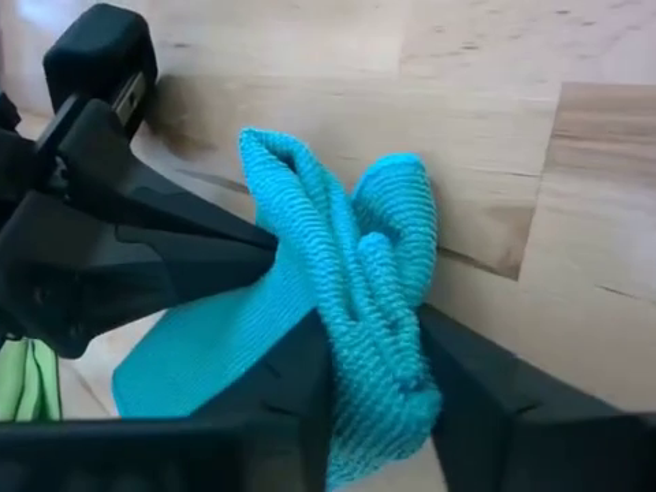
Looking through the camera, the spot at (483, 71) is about 10.4 cm away.
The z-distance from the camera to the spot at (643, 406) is 8.6 cm.
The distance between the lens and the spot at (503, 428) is 6.1 cm.
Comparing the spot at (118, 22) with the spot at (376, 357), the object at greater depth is the spot at (118, 22).
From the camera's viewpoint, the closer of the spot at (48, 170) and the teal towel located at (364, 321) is the teal towel located at (364, 321).
